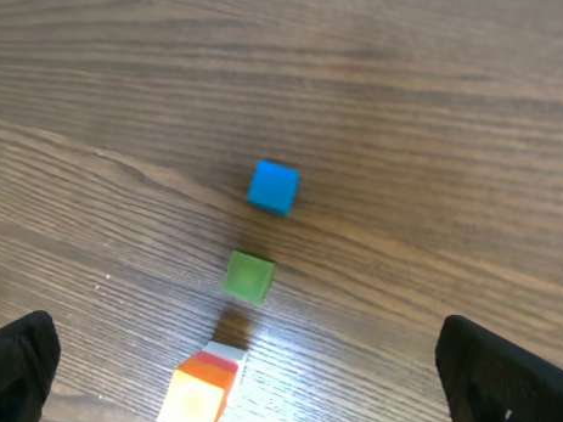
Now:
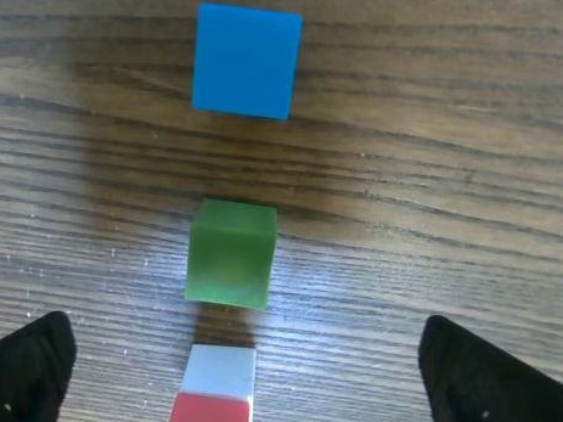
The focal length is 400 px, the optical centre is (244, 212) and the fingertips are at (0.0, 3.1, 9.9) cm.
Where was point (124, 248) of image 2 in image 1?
[189, 272]
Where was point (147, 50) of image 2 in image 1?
[230, 177]
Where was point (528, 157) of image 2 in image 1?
[408, 261]
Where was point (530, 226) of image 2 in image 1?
[411, 301]
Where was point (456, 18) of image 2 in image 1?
[373, 189]
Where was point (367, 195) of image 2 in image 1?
[325, 266]
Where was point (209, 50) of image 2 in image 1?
[258, 180]
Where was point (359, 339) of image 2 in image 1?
[311, 357]
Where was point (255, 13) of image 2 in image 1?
[281, 168]
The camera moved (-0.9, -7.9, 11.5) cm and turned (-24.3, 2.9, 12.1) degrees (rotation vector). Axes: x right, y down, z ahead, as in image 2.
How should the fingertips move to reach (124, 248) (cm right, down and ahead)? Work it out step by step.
Match in image 1: (189, 272)
Lens distortion: small
Corrected for the turn = (189, 272) rotated by (24.3, -2.9, -12.1) degrees = (162, 113)
Parallax in y = 113 − 248 = -135 px
Pixels from centre = 113 − 212 = -99 px
Depth = (focal length × move down − pixels from centre × move ahead) / parallax = (400 × (-7.9) − (-99) × 11.5) / (-135) = (-3160 − (-1138.5)) / (-135) = -2021.5 / (-135) = 15.0 cm
Right of the camera = (x − centre x) × depth / focal length = (124 − 244) × 15.0 / 400 = -4.5 cm
Down from the camera = (y − centre y) × depth / focal length = (248 − 212) × 15.0 / 400 = 1.4 cm
From the fingertips = (right, down, depth) − fingertips = (-4.5, 1.4, 15.0) − (0.0, 3.1, 9.9) = (-4.5, -1.7, 5.1) cm
If I closed now, would that point be between the fingertips? no
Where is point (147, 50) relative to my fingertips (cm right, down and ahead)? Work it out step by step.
Match in image 1: (230, 177)
Lens distortion: small
Corrected for the turn = (230, 177) rotated by (24.3, -2.9, -12.1) degrees = (178, -5)
Parallax in y = -5 − 50 = -55 px
Pixels from centre = -5 − 212 = -217 px
Depth = (focal length × move down − pixels from centre × move ahead) / parallax = (400 × (-7.9) − (-217) × 11.5) / (-55) = (-3160 − (-2495.5)) / (-55) = -664.5 / (-55) = 12.1 cm
Right of the camera = (x − centre x) × depth / focal length = (147 − 244) × 12.1 / 400 = -2.9 cm
Down from the camera = (y − centre y) × depth / focal length = (50 − 212) × 12.1 / 400 = -4.9 cm
From the fingertips = (right, down, depth) − fingertips = (-2.9, -4.9, 12.1) − (0.0, 3.1, 9.9) = (-2.9, -8.0, 2.2) cm
If I closed now, would that point be between the fingertips? no
